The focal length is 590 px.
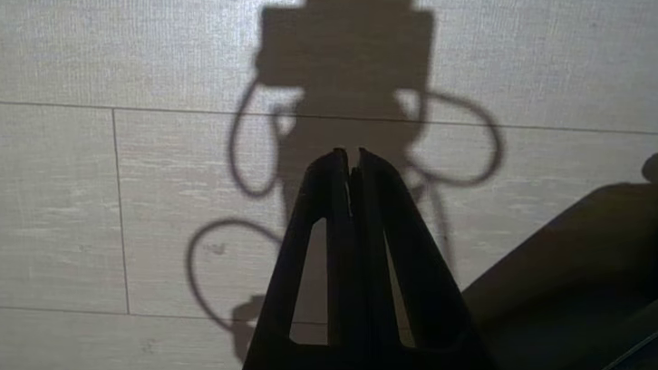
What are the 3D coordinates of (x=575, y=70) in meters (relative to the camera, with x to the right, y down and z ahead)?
(0.193, -0.090, 0.474)

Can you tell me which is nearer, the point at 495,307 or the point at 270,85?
the point at 270,85

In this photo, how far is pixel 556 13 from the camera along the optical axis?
0.458 meters

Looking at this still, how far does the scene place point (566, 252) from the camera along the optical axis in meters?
0.531

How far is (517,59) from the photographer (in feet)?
1.540

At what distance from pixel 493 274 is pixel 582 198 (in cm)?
10.0

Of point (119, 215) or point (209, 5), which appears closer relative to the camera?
point (209, 5)

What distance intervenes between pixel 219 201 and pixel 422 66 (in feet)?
0.659

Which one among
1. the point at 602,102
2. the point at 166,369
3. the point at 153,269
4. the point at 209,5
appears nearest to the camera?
the point at 209,5

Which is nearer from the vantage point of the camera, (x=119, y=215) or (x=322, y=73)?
(x=322, y=73)

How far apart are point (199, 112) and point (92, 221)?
139mm

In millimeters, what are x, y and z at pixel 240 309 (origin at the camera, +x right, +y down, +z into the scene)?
(-82, 115, 539)

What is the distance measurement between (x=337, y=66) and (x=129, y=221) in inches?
8.77

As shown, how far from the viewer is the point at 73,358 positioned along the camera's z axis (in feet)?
1.818

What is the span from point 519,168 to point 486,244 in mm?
73

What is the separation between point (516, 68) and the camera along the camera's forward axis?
0.472m

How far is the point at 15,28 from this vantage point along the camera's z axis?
446mm

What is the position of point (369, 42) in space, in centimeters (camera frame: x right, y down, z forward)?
(3.0, -11.1, 46.0)

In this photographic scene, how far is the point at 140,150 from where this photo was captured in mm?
483

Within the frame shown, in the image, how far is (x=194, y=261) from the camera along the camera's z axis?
52.0 cm

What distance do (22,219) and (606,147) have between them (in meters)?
0.501

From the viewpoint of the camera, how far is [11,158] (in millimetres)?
482

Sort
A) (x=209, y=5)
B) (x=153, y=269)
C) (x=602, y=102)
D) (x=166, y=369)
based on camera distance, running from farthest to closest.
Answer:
(x=166, y=369), (x=153, y=269), (x=602, y=102), (x=209, y=5)
